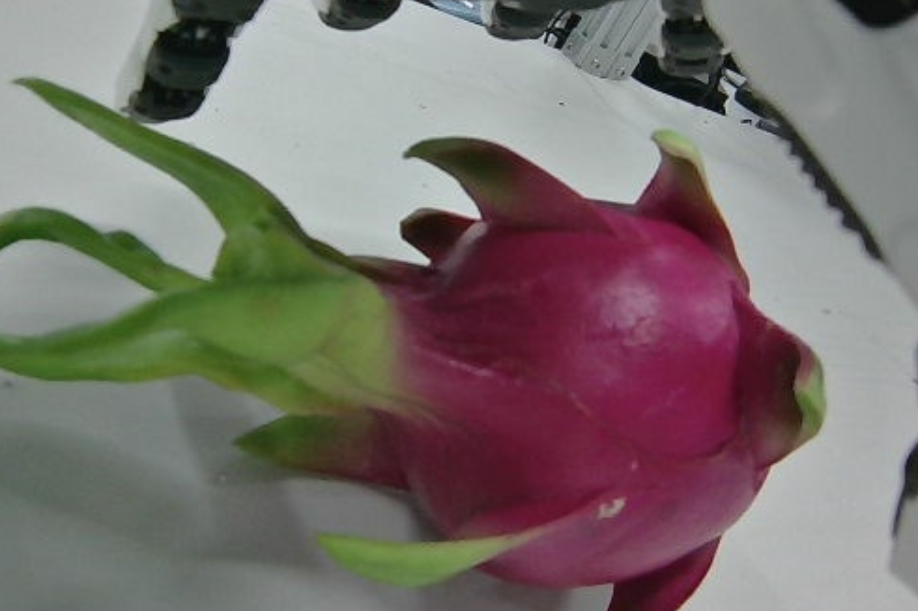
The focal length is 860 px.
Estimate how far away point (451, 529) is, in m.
0.200
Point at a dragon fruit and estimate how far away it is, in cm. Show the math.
Pixel: (576, 389)
Edge pixels: (38, 80), (757, 491)
Apparent span = sqrt((757 - 38)**2 + (491 - 80)**2) = 828 px
Real span ~ 18.0 cm
Depth = focal length * real span / apparent span = 860 * 18.0 / 828 = 18.7 cm
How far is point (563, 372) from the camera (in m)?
0.180
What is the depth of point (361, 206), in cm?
37.2
